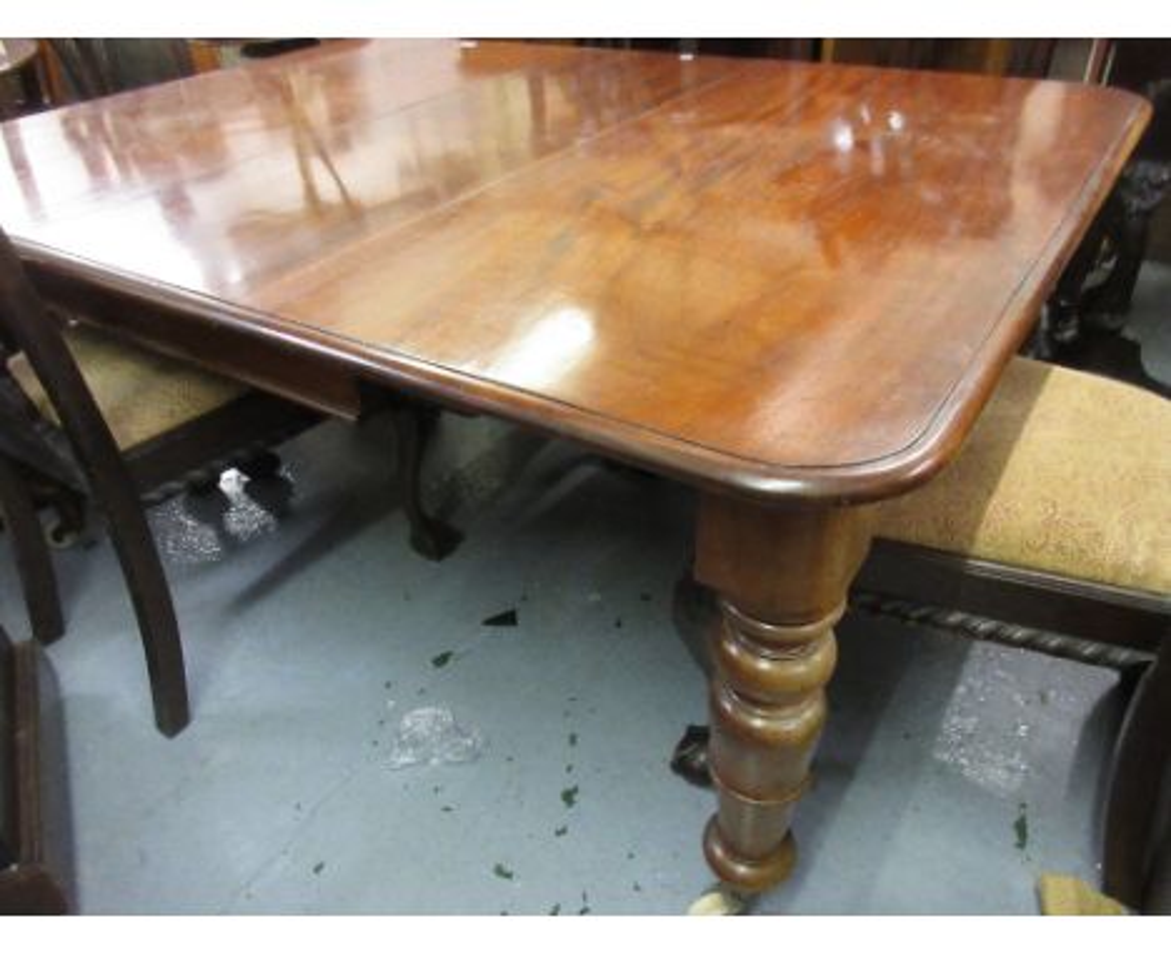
[request] What distance is the upholstered seat at (133, 386) from the camera at, in metres?
[reply] 2.11
